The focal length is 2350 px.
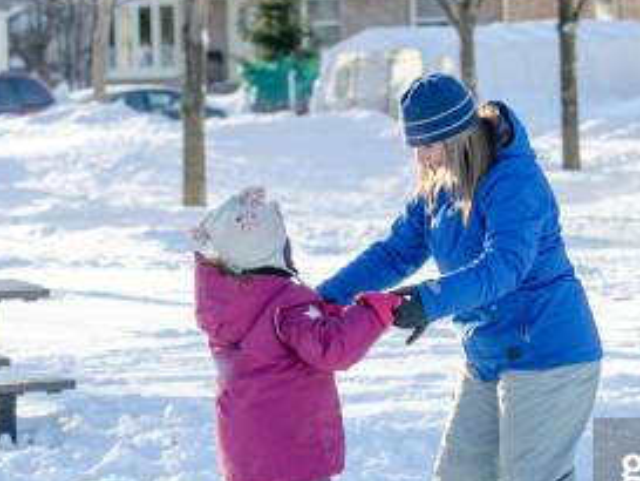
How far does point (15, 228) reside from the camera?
23.9m

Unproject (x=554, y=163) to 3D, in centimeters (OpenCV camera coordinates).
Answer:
(327, -108, 3283)

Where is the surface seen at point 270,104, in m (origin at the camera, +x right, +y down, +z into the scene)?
(-1.02, -2.83, 49.33)

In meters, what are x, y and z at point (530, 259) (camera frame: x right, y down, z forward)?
(0.55, 0.05, 6.17)

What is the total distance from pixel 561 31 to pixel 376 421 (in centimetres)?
2183

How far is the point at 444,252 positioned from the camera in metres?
6.46

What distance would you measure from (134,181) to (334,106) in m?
13.1

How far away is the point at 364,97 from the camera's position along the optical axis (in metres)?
43.3

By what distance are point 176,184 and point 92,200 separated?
2558 millimetres

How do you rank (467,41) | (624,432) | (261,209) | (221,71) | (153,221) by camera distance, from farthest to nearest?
(221,71), (467,41), (153,221), (624,432), (261,209)

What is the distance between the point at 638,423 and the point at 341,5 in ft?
159

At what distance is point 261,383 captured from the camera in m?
6.15

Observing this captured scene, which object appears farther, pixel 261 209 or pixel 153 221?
pixel 153 221

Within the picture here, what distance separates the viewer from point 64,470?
939 centimetres

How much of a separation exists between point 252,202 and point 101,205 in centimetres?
2081

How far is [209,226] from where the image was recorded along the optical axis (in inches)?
240

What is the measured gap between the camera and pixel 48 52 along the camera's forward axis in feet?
258

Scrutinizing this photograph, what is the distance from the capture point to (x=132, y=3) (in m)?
64.8

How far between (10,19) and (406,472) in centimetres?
7125

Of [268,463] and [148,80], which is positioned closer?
[268,463]

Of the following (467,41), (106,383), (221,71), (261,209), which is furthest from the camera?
(221,71)

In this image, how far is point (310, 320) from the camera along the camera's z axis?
19.9ft

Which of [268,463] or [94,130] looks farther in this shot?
[94,130]
